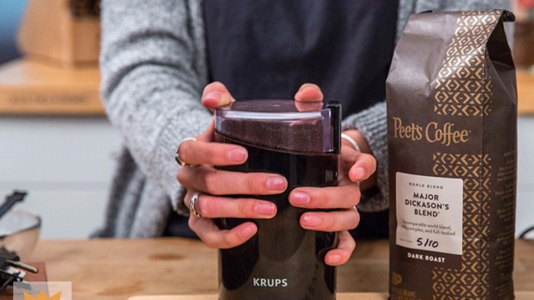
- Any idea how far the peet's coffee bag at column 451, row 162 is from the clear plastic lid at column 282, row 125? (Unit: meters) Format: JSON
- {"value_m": 0.142}
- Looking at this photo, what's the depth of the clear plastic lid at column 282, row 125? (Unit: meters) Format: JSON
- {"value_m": 0.939}
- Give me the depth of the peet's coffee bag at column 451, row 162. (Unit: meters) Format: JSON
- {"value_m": 0.982}
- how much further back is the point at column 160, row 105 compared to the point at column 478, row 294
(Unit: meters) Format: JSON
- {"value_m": 0.259}
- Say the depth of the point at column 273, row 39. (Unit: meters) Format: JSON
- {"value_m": 1.336}
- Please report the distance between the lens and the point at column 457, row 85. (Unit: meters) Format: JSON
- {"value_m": 0.972}
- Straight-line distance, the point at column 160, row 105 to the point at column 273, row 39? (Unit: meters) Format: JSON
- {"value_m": 0.157}
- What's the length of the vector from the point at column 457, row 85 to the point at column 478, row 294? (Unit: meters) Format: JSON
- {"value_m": 0.170}
